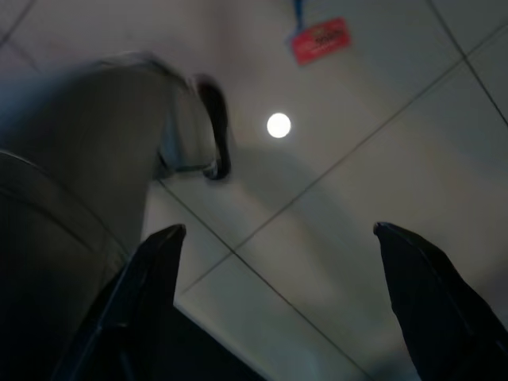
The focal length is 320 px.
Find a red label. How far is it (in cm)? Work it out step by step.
Position in the image: (323, 39)
Edge pixels: (294, 51), (346, 29)
Span in pixels = sqrt((346 - 294)^2 + (51 - 29)^2) = 56 px
Real span ≈ 9.9 cm
Depth = focal length * real span / span in pixels = 320 * 9.9 / 56 = 56.6 cm
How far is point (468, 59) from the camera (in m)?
0.586
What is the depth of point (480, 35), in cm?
57.4
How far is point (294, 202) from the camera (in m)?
0.664
